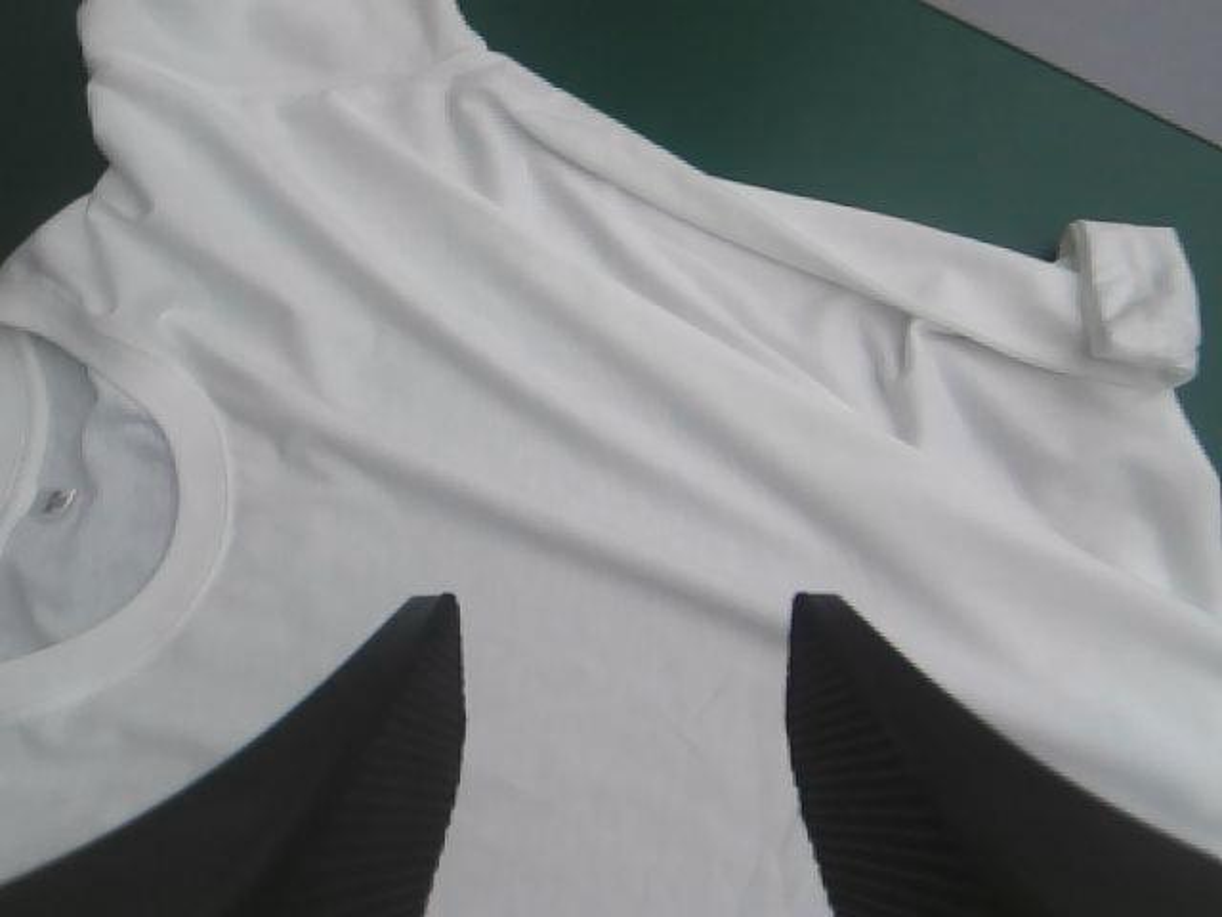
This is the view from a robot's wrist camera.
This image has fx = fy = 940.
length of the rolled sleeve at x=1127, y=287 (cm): 7.3
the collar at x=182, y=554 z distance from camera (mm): 391
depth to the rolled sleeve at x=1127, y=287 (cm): 42.9
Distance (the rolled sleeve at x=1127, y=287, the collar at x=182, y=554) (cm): 42.7
